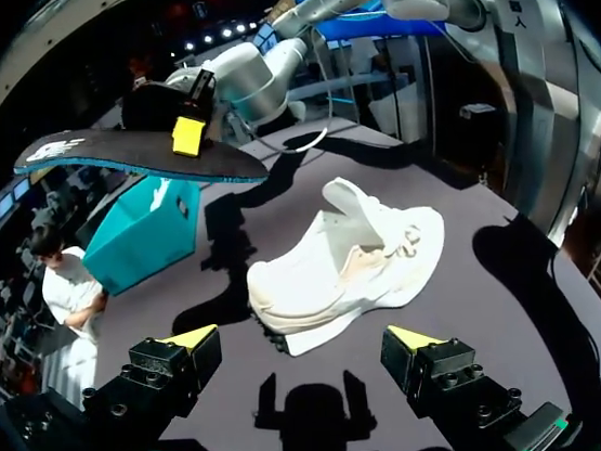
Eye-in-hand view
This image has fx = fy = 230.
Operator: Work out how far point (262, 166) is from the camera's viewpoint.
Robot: roughly 22.6 cm
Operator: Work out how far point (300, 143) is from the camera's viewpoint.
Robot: roughly 80.7 cm
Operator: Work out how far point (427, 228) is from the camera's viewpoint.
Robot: roughly 27.6 cm
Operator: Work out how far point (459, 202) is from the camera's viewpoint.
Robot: roughly 37.2 cm
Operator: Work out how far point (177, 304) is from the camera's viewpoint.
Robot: roughly 37.5 cm
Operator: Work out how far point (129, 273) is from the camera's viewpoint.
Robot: roughly 43.5 cm
